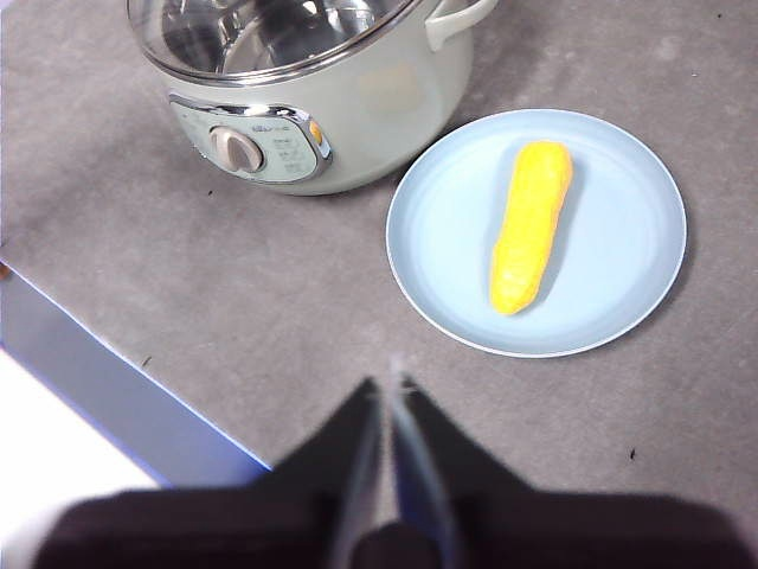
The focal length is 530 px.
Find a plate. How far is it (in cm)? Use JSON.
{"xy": [620, 242], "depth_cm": 36.9}
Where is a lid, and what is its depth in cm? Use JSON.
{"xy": [211, 42], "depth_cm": 43.0}
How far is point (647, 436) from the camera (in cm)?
31.7
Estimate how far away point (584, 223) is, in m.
0.380
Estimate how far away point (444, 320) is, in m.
0.363
